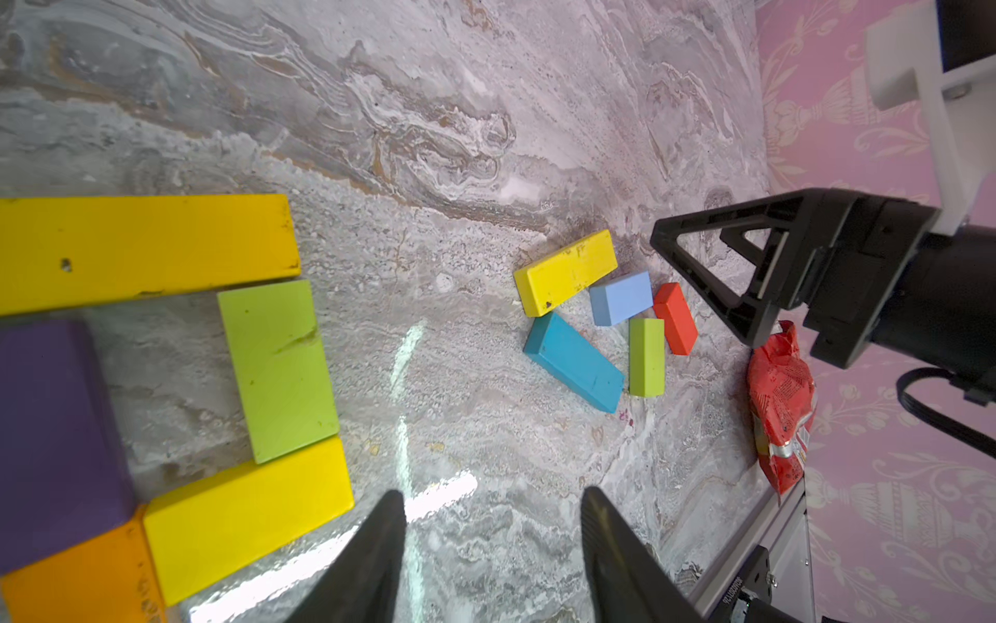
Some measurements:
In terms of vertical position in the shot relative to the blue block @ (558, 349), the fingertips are further down.
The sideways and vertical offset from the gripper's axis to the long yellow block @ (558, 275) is 0.042 m right and 0.003 m up.
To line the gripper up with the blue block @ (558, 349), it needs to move 0.041 m right.
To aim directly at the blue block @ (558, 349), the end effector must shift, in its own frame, down.
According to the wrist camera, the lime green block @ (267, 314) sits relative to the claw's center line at 0.026 m up.
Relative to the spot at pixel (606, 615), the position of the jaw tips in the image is higher.
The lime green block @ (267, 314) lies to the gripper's left.
